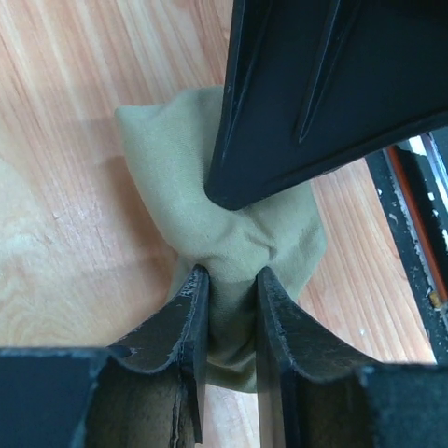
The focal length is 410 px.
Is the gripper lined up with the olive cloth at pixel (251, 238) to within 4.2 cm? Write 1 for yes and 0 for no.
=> 1
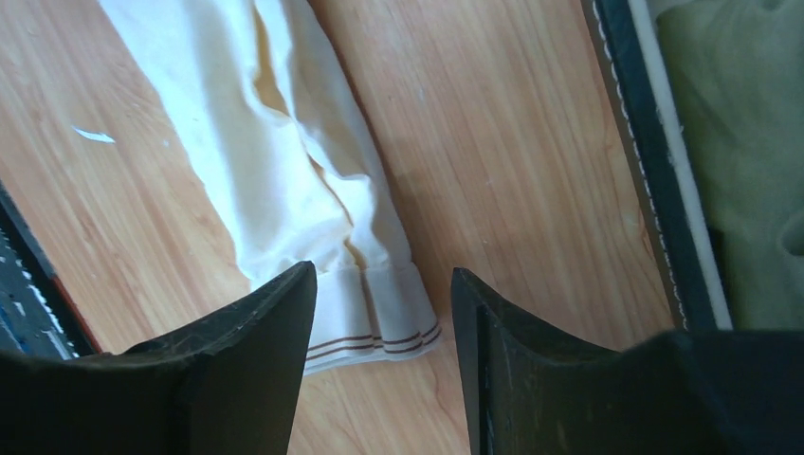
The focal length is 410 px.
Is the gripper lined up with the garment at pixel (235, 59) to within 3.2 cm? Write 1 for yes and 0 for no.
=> 0
